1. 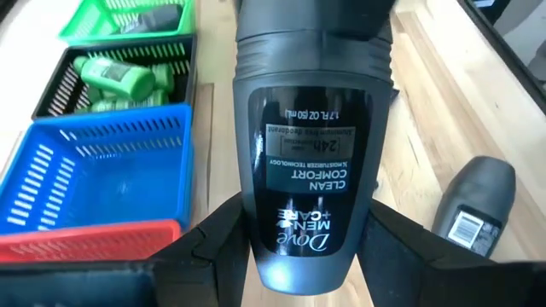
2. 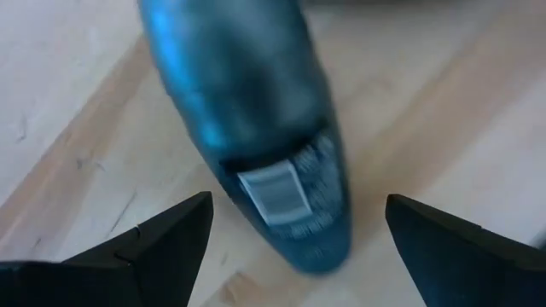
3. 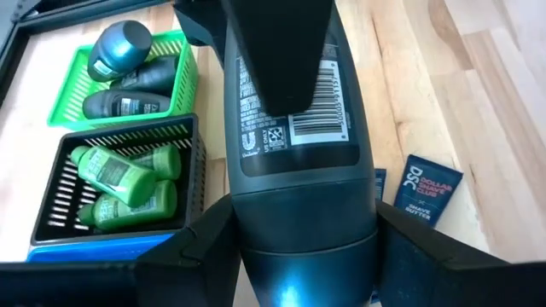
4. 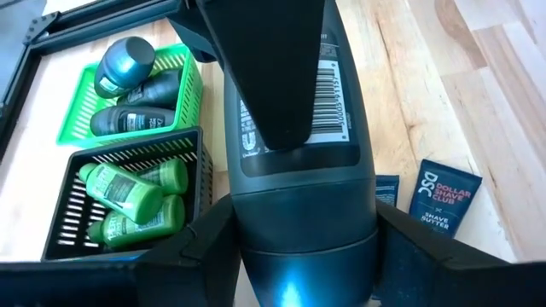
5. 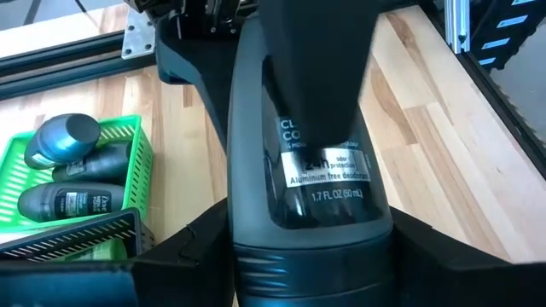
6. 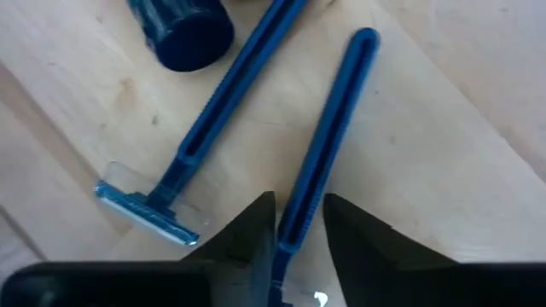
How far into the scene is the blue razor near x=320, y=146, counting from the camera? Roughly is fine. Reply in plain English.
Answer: Looks like 95 millimetres.
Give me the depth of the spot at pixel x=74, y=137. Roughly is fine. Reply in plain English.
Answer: Looks like 109 millimetres.
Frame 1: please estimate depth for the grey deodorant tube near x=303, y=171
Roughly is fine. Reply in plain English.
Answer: Approximately 75 millimetres.
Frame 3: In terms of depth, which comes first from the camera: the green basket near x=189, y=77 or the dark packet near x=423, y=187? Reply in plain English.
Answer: Pretty sure it's the dark packet.
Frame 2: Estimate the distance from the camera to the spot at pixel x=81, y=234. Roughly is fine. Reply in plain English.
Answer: I'd say 112 millimetres.
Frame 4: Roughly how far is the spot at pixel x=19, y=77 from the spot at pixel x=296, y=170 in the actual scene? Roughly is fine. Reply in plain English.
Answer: Approximately 576 millimetres.
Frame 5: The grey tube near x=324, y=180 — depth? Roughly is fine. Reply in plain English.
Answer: About 68 millimetres from the camera.
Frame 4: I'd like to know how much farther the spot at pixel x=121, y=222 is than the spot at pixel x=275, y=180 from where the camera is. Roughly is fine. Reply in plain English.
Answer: It's 199 millimetres farther away.
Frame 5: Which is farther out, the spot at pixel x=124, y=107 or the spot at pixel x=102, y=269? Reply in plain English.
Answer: The spot at pixel x=124, y=107 lies farther out.
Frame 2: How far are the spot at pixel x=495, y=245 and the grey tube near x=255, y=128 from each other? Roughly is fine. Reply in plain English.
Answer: Around 64 millimetres, point to point.
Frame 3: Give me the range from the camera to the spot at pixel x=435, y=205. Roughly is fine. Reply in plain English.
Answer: 221 millimetres from the camera.
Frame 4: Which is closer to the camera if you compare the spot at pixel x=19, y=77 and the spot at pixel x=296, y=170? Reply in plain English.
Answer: Going with the spot at pixel x=296, y=170.
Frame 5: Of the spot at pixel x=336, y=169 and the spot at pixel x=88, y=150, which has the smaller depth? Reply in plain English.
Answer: The spot at pixel x=336, y=169 is the nearer one.
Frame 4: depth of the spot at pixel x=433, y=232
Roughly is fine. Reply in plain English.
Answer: The spot at pixel x=433, y=232 sits about 72 millimetres away.
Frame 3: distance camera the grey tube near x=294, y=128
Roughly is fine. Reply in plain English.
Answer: It's 70 millimetres away.
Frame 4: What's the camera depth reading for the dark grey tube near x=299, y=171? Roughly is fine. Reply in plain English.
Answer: Roughly 68 millimetres from the viewpoint.
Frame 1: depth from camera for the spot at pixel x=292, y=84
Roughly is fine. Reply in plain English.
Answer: Roughly 68 millimetres from the viewpoint.
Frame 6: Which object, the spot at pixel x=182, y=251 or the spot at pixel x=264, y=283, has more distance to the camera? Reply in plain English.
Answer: The spot at pixel x=182, y=251 is the farther one.
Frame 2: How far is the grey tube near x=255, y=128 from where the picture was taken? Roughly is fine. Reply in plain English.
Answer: 68 millimetres from the camera.
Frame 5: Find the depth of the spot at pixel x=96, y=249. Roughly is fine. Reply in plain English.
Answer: 258 millimetres.
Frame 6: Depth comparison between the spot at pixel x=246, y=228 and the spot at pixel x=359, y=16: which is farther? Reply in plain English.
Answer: The spot at pixel x=359, y=16 is further away.
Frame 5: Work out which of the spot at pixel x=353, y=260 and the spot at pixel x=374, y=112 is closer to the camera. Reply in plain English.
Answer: The spot at pixel x=353, y=260.
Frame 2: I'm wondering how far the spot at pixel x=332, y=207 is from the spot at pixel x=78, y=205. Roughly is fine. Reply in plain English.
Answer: Approximately 99 millimetres.
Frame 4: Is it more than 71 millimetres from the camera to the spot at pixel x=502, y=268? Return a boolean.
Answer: False
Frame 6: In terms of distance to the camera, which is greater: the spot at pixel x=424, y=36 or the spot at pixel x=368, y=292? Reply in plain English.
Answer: Looks like the spot at pixel x=424, y=36.
